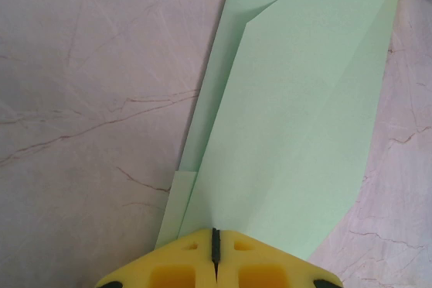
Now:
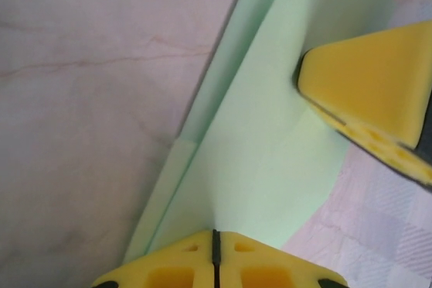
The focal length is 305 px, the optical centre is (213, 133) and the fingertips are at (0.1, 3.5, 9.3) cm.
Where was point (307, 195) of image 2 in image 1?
[332, 203]
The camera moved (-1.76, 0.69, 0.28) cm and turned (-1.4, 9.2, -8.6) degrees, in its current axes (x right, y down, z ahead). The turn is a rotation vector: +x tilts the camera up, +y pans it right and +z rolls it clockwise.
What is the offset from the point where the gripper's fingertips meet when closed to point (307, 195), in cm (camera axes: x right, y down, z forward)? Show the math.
Same point in image 1: (332, 203)
Lens distortion: small
Corrected for the turn = (332, 203) rotated by (1.4, -9.2, 8.6) degrees = (268, 205)
Disparity in x = 268 - 307 = -39 px
Pixels from centre = 268 - 213 = 55 px
Depth = (focal length · move right - pixels from centre · move ahead) / disparity = (305 · (-1.76) - 55 · 0.28) / (-39) = (-536.8 - 15.4) / (-39) = -552.2 / (-39) = 14.2 cm
Right of the camera = (x - centre x) · depth / focal length = (307 - 213) · 14.2 / 305 = 4.4 cm
Down from the camera = (y - centre y) · depth / focal length = (195 - 133) · 14.2 / 305 = 2.9 cm
From the fingertips = (right, down, depth) - fingertips = (4.4, 2.9, 14.2) - (0.1, 3.5, 9.3) = (4.3, -0.6, 4.9) cm
If I closed now, would that point be between the fingertips? no
